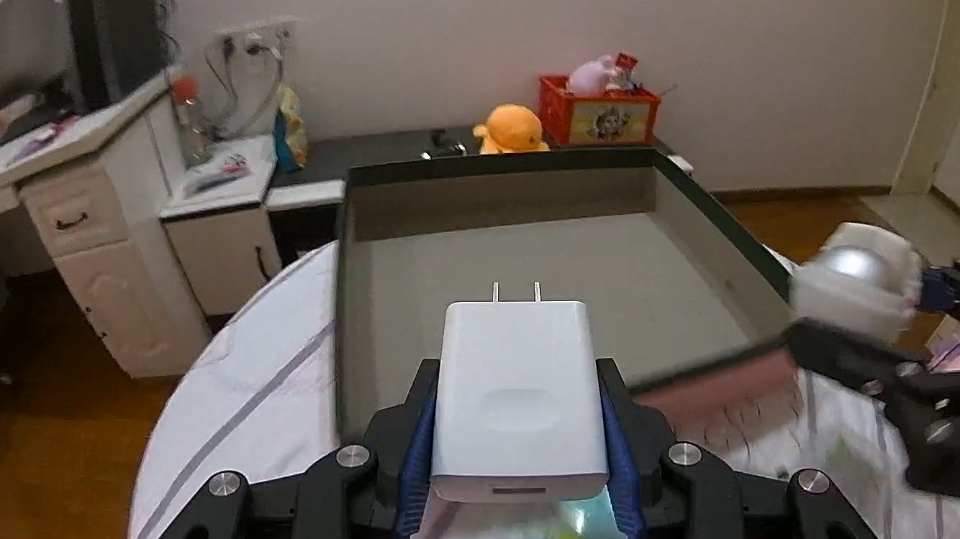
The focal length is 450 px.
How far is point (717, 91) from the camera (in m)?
1.523
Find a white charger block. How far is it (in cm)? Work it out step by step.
Position in the image: (517, 394)
Edge pixels: (437, 402), (600, 401)
Apparent size = sqrt((600 - 437)^2 + (402 - 401)^2) = 163 px
Actual size: about 3.8 cm
Depth = focal length * actual size / apparent size = 450 * 3.8 / 163 = 10.5 cm
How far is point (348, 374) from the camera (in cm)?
20.3
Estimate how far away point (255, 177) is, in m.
0.961
